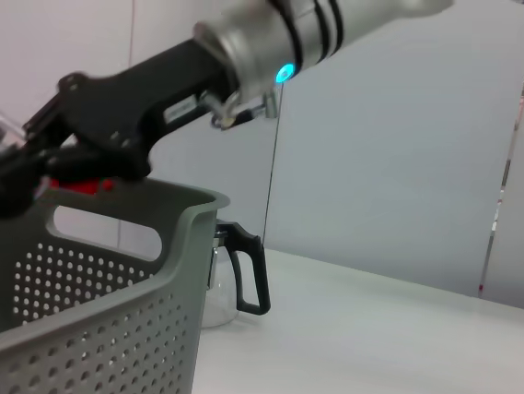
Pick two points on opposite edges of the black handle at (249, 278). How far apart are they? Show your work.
Physical span ~ 11.1 cm
Edge pixels: (236, 223), (259, 314)
Span in pixels = sqrt((259 - 236)**2 + (314 - 223)**2) = 94 px
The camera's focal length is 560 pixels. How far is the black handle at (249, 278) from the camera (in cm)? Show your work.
Depth = focal length * physical span / span in pixels = 560 * 11.1 / 94 = 66.1 cm
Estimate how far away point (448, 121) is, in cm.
91.9
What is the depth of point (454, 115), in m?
0.914
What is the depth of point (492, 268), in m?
0.940
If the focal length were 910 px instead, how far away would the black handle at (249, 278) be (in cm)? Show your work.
Depth = focal length * physical span / span in pixels = 910 * 11.1 / 94 = 107.5 cm
